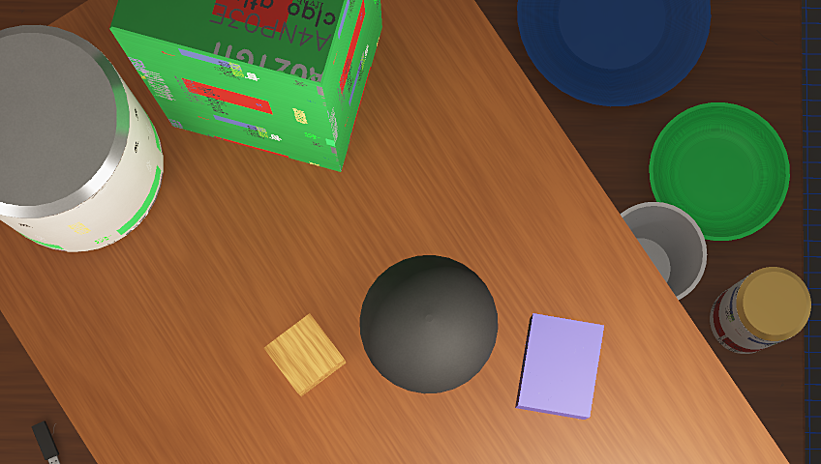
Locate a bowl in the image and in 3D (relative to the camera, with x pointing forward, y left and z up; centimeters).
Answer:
(720, 169), at (153.1, -24.2, 4.9)

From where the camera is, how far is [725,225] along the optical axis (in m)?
1.519

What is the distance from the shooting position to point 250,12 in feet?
2.190

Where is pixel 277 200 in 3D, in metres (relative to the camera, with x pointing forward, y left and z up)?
(0.841, 0.057, 0.013)

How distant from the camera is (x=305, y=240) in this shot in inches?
33.01

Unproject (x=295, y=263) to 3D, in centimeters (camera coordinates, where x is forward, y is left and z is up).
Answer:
(83.7, 4.9, -1.3)

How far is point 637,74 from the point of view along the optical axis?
5.040 feet

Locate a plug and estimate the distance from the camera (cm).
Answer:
(45, 443), 150.1 cm

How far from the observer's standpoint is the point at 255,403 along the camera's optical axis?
0.829 m

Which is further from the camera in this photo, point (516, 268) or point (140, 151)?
point (516, 268)

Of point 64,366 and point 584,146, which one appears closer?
point 64,366

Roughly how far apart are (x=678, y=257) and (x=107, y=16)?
2.411ft

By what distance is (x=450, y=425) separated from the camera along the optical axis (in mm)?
828

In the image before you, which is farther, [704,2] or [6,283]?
[704,2]

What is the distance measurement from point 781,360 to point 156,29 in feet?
3.090

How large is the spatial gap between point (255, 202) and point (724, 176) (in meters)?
0.757

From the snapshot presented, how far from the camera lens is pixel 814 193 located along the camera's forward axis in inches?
95.14

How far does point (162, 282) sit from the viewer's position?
836 millimetres

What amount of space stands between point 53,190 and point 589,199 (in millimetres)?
236
